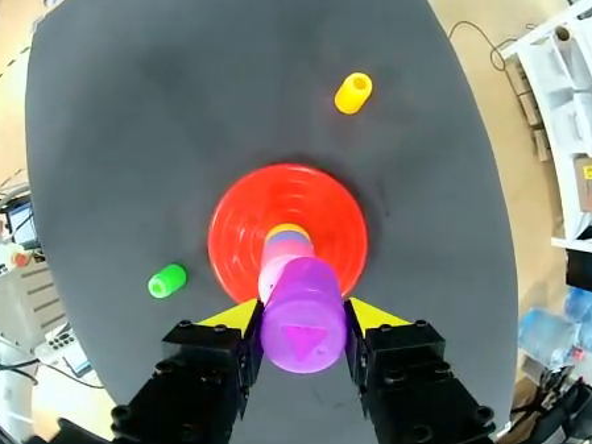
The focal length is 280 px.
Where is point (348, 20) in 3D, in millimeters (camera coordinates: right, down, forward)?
(64, -259, 286)

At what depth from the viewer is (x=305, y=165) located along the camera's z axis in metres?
0.301

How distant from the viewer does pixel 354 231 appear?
0.933ft

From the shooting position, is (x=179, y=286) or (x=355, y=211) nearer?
(x=355, y=211)

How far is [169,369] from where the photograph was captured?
0.072 metres

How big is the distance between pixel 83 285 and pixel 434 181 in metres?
0.493

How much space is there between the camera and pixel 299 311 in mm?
96

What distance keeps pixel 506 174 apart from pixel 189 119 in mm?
1367

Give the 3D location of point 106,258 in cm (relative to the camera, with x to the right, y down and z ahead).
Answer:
(-25.2, 5.3, 30.6)

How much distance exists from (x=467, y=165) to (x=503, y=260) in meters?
0.150

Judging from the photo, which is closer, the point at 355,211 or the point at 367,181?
the point at 355,211

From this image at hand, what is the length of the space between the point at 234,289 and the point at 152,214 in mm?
133

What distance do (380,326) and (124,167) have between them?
335 millimetres

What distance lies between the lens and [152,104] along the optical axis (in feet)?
0.957

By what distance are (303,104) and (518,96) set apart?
1438 millimetres

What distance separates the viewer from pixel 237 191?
0.281m

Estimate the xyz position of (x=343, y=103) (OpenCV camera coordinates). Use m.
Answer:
(0.050, -0.128, 0.280)

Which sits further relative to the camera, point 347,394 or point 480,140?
point 347,394

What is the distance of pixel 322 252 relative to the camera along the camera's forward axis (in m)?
0.285

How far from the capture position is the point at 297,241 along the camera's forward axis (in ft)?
0.707

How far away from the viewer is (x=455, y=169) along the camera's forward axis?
304 millimetres
